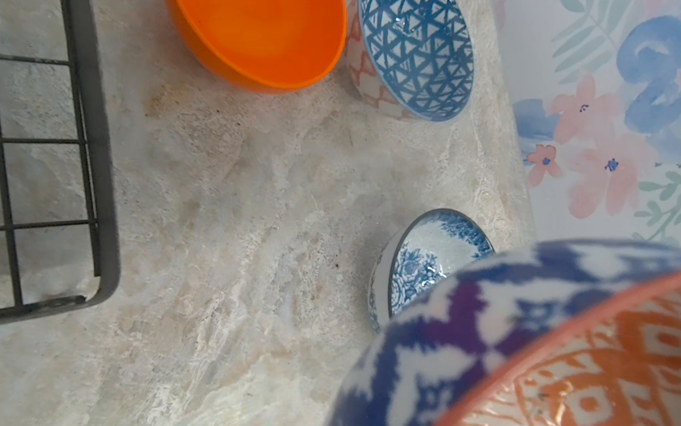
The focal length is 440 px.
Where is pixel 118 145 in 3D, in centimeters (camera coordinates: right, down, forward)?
(-12.2, -3.5, 23.2)

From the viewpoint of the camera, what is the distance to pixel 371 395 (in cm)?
6.9

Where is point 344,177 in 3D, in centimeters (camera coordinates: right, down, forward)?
(0.2, -2.4, 32.8)

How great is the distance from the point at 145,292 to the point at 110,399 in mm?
51

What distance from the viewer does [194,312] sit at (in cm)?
24.4

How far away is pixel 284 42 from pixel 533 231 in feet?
1.101

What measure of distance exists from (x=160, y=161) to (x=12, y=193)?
0.072 meters

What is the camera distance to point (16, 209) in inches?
7.83

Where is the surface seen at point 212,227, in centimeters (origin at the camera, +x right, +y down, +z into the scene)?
(-7.7, 0.8, 25.9)

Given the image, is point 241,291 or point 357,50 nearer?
point 241,291

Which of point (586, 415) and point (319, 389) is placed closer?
point (586, 415)

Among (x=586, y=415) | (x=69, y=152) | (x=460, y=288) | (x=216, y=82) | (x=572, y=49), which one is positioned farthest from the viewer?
(x=572, y=49)

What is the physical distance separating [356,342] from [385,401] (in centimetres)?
25.2

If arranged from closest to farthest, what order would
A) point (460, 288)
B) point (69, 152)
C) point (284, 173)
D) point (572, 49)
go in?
point (460, 288)
point (69, 152)
point (284, 173)
point (572, 49)

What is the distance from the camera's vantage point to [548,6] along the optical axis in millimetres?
533

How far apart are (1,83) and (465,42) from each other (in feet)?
1.020

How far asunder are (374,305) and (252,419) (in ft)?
0.320

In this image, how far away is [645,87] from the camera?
0.464m

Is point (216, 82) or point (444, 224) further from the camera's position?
point (444, 224)

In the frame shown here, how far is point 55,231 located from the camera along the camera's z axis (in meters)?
0.208

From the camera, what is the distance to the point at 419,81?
36.8 cm

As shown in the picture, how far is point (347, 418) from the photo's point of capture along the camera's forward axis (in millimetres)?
70

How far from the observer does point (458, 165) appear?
0.415m
